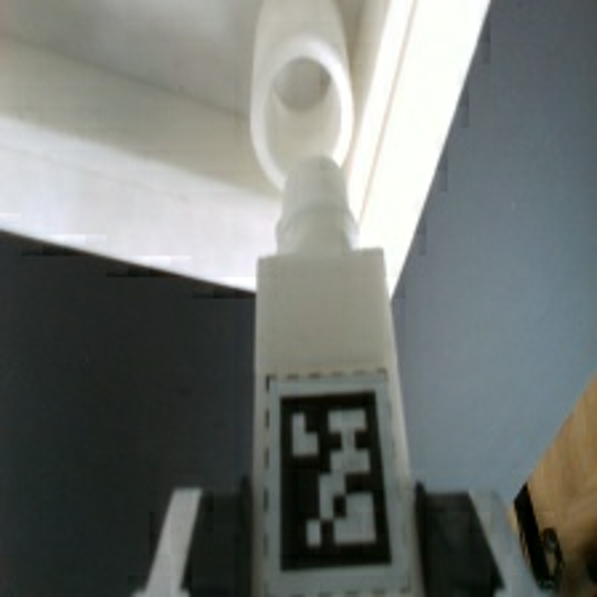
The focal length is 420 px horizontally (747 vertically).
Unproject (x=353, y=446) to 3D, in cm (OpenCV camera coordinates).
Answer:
(0.9, 1.5, 7.5)

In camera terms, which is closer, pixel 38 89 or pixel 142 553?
pixel 38 89

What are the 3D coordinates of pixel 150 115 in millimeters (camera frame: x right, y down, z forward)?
(-53, -35, 147)

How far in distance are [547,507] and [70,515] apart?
197.6cm

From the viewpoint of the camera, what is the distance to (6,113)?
13.0 cm

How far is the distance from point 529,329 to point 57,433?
264mm

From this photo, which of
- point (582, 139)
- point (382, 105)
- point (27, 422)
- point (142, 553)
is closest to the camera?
point (382, 105)

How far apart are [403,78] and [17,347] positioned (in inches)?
7.90

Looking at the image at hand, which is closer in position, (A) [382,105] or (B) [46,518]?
(A) [382,105]

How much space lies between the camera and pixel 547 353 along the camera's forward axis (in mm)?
235

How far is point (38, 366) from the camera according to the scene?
0.22 meters

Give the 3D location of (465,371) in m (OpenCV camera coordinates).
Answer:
(0.091, 0.025, 0.238)

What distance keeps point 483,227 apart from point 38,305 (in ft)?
0.69

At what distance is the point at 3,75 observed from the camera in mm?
137

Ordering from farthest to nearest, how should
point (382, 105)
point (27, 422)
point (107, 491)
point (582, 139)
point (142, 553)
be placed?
point (142, 553) > point (107, 491) > point (27, 422) > point (582, 139) > point (382, 105)

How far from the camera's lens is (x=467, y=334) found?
0.23 meters

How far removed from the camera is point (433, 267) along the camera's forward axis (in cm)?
20.5

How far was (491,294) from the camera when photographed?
0.703 ft

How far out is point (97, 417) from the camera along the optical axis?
0.781 ft

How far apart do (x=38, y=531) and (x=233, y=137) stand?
0.23 meters

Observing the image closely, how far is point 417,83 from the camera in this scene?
131 mm

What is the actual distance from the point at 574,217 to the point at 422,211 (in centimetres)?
7.3

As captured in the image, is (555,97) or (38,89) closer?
(38,89)
